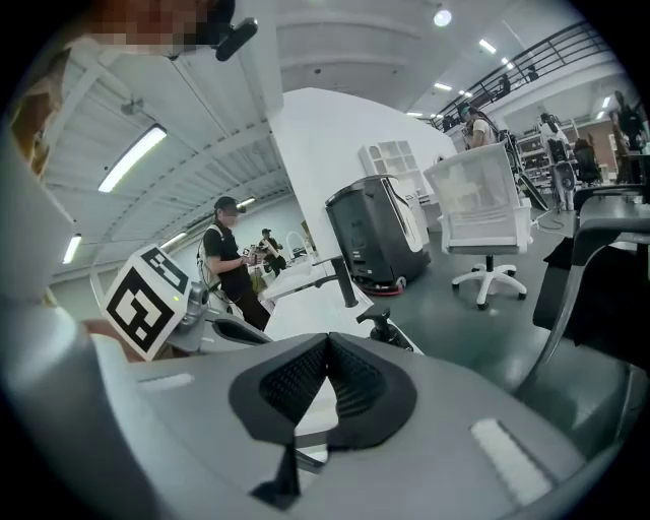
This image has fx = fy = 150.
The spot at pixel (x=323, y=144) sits 217.0 cm from the camera.
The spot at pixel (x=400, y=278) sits 124.7 cm from the camera.
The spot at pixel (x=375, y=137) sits 230.5 cm from the camera.
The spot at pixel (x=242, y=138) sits 173.4 cm from the camera.
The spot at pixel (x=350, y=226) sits 137.2 cm from the camera.
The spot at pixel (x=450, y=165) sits 54.9 cm from the camera.
